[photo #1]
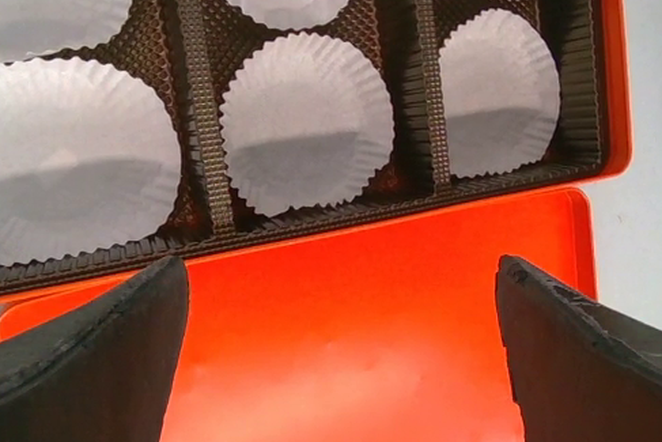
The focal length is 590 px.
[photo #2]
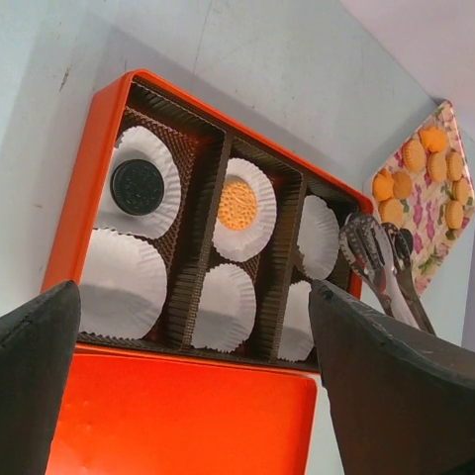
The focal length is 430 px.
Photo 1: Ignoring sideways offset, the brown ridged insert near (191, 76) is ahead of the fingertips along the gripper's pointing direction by 10 centimetres.
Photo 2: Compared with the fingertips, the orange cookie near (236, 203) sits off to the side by 4 centimetres right.
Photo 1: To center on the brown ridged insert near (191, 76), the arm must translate left.
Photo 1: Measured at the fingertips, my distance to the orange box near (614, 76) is 22 centimetres.
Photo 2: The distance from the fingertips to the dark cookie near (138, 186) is 21 centimetres.
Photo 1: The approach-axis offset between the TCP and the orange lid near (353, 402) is 4 centimetres.
